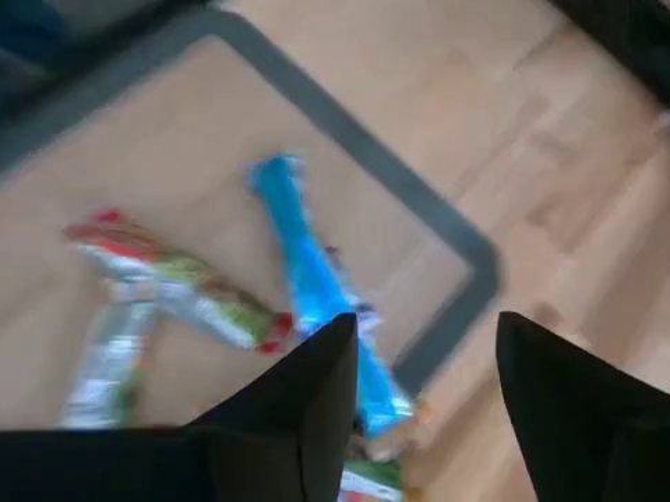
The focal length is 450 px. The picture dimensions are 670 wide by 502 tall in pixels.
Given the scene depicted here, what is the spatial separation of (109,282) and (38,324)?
0.135 feet

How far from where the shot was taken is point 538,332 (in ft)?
0.288

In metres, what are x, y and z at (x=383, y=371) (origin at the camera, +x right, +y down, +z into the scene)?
(0.028, 0.068, 0.254)

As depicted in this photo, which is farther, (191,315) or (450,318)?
(450,318)

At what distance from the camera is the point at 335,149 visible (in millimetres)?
322

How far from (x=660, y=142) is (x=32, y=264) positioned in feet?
1.544

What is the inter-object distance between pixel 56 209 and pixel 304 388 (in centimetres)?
27.5

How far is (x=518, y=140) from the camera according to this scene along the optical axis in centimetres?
34.3

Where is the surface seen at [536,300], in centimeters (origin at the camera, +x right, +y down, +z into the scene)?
(14.2, 3.5, 30.5)

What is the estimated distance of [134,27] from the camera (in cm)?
33.0

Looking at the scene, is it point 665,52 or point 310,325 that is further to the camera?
point 665,52

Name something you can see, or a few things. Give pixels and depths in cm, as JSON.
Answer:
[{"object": "blue bar", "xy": [303, 272], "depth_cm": 25.2}]

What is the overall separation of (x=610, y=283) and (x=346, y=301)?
20.9cm

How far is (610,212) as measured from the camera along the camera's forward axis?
33.3 cm

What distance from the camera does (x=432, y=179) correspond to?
0.324 m

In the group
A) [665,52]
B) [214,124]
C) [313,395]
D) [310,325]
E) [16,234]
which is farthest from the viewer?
[665,52]

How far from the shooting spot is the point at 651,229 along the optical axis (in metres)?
0.333

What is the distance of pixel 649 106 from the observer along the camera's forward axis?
14.58 inches
